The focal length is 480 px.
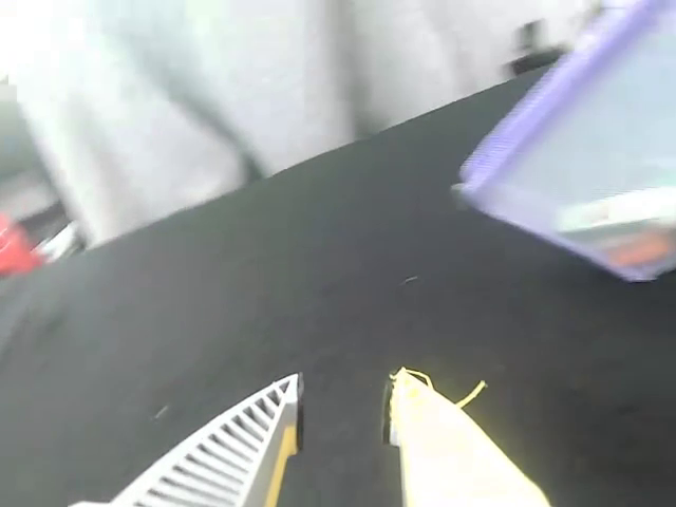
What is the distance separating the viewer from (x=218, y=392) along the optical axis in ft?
1.075

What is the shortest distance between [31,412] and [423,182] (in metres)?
0.358

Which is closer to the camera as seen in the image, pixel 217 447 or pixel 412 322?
pixel 217 447

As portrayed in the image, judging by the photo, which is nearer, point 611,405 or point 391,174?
point 611,405

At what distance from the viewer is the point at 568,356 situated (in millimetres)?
262

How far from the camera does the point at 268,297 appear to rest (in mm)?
364

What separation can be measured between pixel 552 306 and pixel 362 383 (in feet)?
0.397

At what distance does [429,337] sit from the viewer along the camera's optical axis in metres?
0.297

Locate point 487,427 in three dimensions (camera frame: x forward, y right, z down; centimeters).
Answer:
(25.6, 8.5, 9.5)

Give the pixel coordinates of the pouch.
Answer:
(590, 158)

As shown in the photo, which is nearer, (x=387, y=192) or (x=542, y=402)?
(x=542, y=402)

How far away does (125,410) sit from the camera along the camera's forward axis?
1.139ft

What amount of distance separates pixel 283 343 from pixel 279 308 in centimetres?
3.0

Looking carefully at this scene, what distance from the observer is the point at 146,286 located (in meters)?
0.422

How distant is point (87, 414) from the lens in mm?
357

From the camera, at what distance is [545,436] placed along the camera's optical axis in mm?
243

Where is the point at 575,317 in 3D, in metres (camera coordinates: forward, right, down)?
(0.274, 0.141, 0.040)

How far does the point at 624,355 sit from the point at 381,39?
17.74 inches
